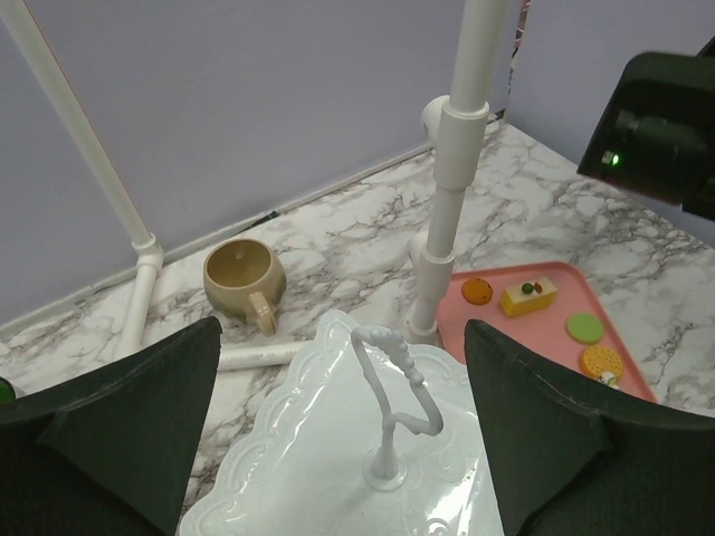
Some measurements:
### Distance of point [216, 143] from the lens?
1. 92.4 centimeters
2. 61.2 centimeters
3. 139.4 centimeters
2. 61.2 centimeters

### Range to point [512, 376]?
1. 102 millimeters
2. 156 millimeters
1. 102 millimeters

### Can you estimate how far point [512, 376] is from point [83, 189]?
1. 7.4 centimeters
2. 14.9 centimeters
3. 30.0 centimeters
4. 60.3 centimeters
4. 60.3 centimeters

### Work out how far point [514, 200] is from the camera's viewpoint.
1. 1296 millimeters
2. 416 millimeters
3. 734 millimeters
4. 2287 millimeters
3. 734 millimeters

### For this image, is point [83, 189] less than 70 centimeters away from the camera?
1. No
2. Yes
2. Yes

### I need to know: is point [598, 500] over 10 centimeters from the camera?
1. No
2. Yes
1. No

